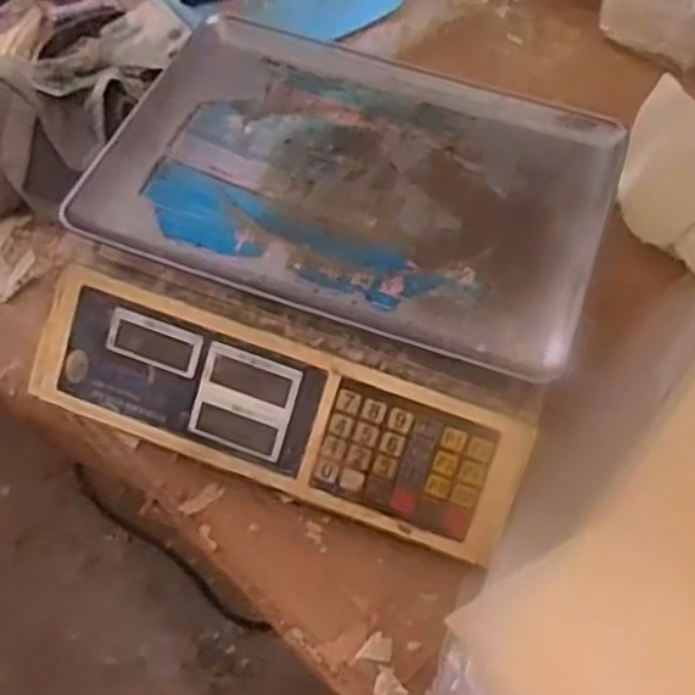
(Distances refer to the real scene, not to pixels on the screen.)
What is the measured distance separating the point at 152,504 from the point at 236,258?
0.18m

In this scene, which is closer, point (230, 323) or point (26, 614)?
point (230, 323)

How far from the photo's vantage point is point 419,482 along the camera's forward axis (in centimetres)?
52.9

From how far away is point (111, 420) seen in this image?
0.58 metres

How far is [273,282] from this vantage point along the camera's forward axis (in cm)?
54.5

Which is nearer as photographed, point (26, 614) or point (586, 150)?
point (586, 150)

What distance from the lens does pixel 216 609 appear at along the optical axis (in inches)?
38.92

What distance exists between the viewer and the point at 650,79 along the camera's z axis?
2.540ft

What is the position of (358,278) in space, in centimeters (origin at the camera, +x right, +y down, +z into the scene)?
(0.8, -4.4, 54.1)

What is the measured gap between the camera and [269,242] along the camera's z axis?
0.56 metres

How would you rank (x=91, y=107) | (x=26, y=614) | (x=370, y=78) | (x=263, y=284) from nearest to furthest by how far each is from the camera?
(x=263, y=284) < (x=370, y=78) < (x=91, y=107) < (x=26, y=614)

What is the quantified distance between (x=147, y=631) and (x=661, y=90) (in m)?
0.80

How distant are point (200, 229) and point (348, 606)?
0.26m

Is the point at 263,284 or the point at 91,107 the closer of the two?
the point at 263,284

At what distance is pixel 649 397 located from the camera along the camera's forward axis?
573mm

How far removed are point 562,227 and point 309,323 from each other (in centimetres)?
18.0

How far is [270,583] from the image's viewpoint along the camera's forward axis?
55.4cm

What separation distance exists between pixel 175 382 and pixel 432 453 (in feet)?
0.57

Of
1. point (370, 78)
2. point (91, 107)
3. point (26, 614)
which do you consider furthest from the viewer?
point (26, 614)

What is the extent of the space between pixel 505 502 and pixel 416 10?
1.802 feet

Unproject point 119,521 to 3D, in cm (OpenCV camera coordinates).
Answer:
(-27.3, 21.2, 104.2)

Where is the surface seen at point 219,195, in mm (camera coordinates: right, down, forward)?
(-85, -103, 575)

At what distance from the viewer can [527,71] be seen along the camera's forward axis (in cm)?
80.9
